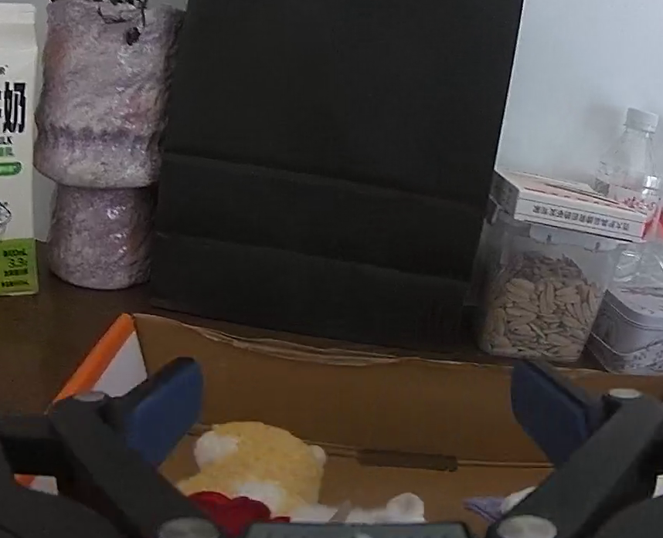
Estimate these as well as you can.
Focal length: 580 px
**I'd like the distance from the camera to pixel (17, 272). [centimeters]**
About 42.6 centimetres.

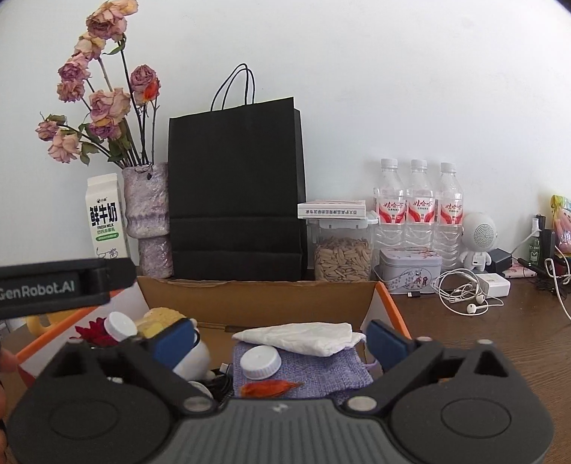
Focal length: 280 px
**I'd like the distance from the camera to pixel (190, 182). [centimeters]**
About 49.2 centimetres.

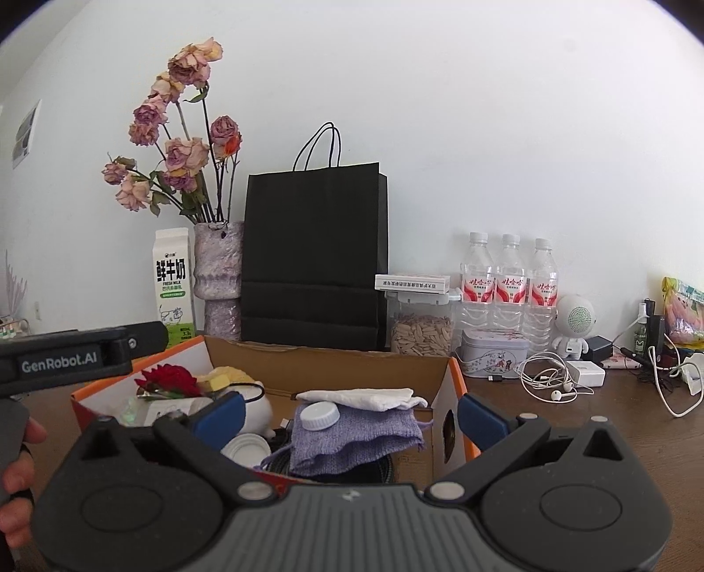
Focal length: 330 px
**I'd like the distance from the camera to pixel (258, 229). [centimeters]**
About 55.2 centimetres.

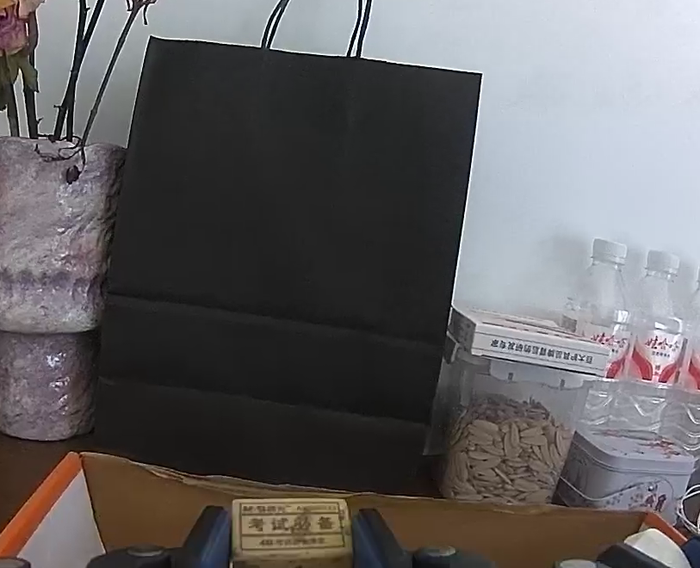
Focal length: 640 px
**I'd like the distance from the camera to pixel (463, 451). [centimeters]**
About 47.7 centimetres.

